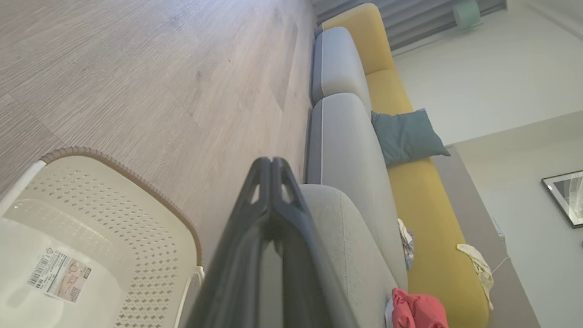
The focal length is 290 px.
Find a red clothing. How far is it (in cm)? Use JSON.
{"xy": [420, 327], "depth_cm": 56.4}
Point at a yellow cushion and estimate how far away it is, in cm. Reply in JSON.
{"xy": [442, 273], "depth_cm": 139.3}
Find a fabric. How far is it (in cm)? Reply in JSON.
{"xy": [410, 141], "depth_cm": 198.1}
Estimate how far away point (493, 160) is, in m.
2.334
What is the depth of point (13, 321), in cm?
35.3
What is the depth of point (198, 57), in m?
0.948
